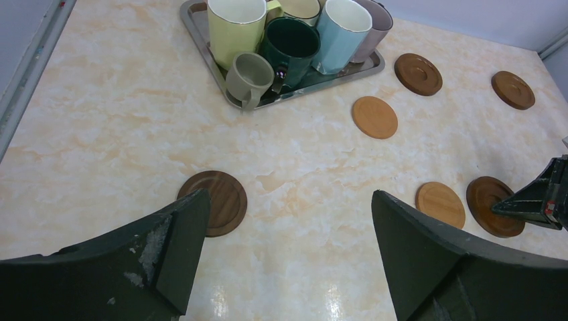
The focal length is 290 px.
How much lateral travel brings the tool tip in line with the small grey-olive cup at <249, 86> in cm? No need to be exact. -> 6 centimetres left, more or less.
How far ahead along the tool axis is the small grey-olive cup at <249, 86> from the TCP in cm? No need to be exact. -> 26 centimetres.
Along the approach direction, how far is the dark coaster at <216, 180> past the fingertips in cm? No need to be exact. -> Approx. 15 centimetres.
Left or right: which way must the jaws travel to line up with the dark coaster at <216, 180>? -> Confirmed: left.
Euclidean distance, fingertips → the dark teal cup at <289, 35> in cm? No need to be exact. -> 39 centimetres.
